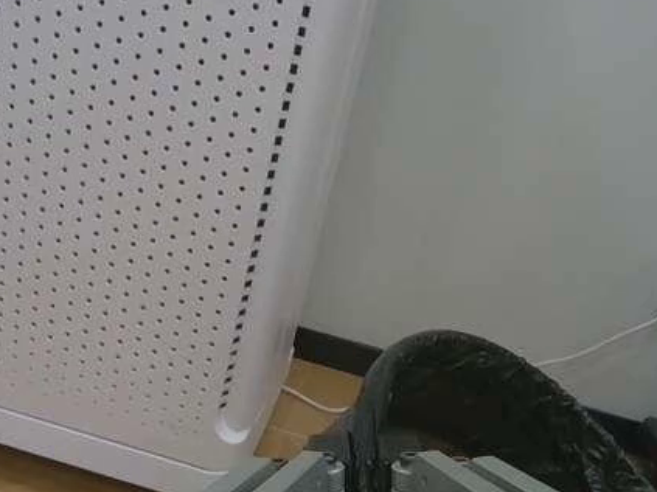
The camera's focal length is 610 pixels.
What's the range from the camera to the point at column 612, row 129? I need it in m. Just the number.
0.901
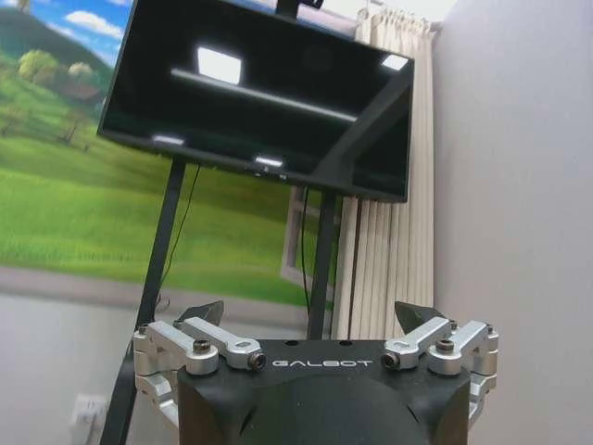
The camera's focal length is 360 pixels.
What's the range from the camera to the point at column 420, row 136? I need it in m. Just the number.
1.393
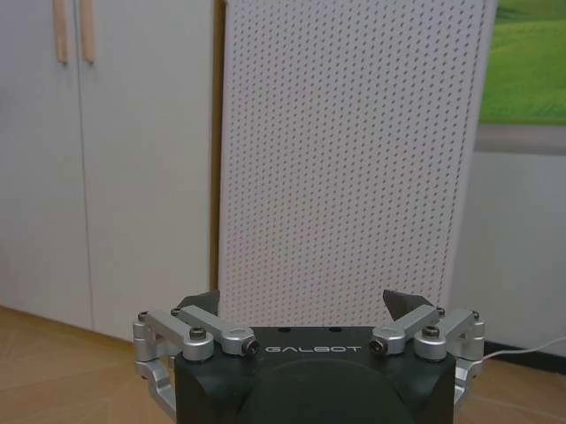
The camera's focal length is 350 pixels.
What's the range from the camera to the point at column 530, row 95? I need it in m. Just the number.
0.993
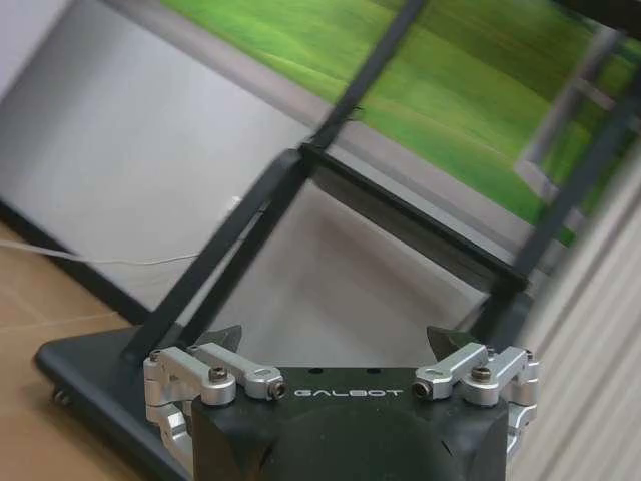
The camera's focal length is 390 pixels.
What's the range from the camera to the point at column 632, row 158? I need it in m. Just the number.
0.841
